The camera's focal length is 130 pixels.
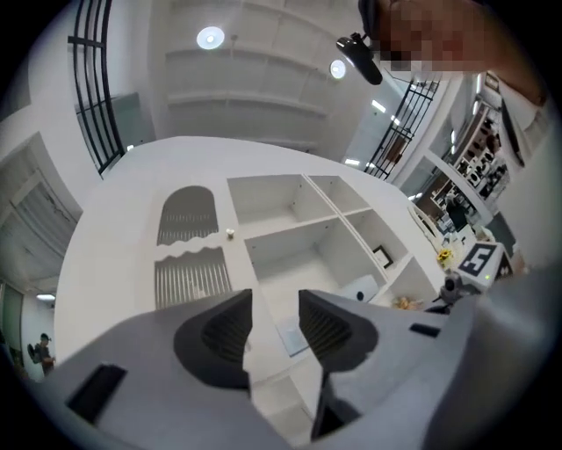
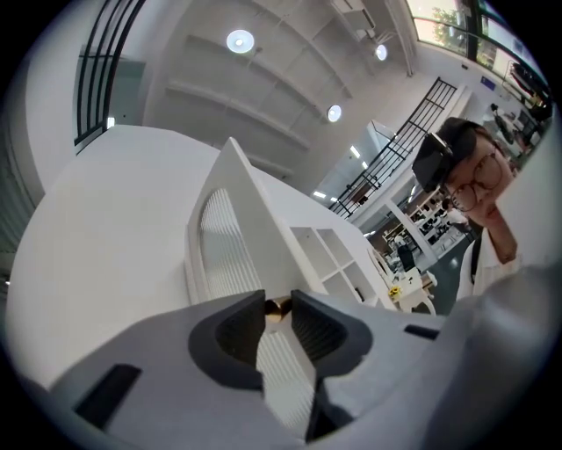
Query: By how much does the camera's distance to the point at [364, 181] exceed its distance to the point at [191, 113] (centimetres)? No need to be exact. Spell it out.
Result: One hundred seventy-six centimetres
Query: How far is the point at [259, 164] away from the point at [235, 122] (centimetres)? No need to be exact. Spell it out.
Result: One hundred ninety-two centimetres
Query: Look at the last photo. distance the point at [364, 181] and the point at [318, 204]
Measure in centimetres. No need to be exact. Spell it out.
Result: Three hundred seventy-one centimetres
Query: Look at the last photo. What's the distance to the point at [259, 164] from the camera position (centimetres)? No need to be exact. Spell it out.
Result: Five hundred sixteen centimetres
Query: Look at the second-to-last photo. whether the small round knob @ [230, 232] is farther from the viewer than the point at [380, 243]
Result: No
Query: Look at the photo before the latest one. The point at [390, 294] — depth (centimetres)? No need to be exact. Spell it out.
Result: Fifty-nine centimetres
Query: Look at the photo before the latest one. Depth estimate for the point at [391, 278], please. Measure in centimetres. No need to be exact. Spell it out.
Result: Thirty-seven centimetres
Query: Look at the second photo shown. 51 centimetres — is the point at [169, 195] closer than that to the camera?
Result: No
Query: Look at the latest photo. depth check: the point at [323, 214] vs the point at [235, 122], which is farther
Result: The point at [235, 122]
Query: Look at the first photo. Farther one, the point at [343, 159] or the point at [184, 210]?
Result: The point at [343, 159]
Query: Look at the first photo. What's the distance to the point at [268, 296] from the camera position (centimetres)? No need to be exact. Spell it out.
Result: Fifty centimetres
